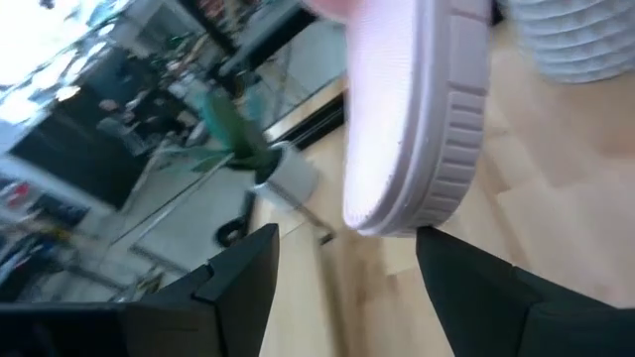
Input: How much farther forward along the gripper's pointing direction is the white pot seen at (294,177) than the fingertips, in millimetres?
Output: 403 mm
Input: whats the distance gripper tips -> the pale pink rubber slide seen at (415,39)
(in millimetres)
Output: 64 mm
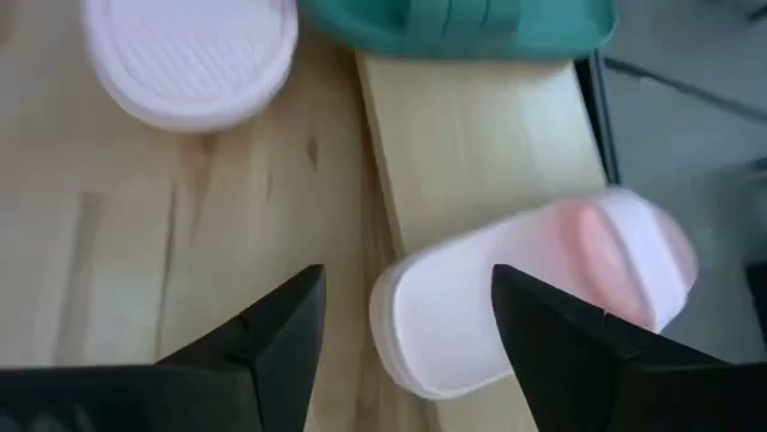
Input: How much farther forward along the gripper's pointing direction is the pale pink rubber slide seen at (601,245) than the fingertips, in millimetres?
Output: 107 mm
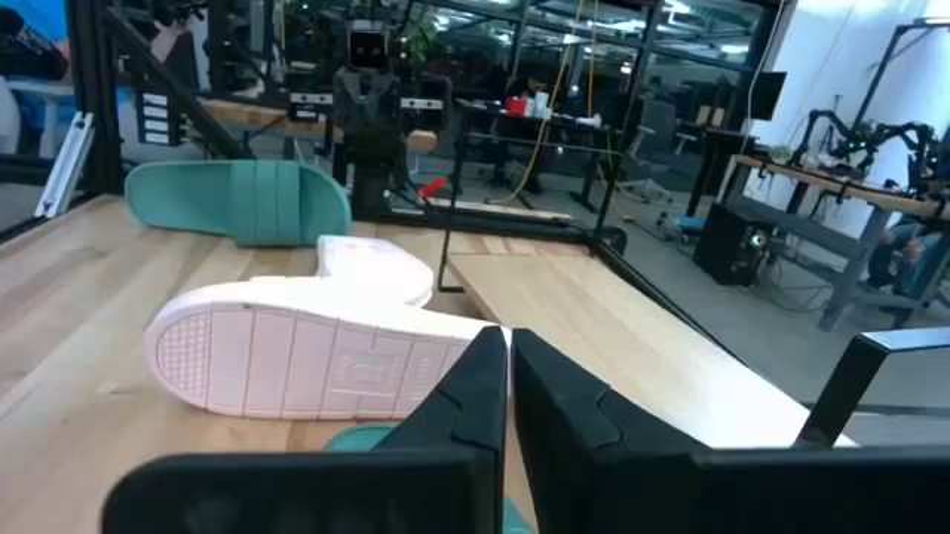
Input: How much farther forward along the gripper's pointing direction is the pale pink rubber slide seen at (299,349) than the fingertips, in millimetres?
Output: 167 mm
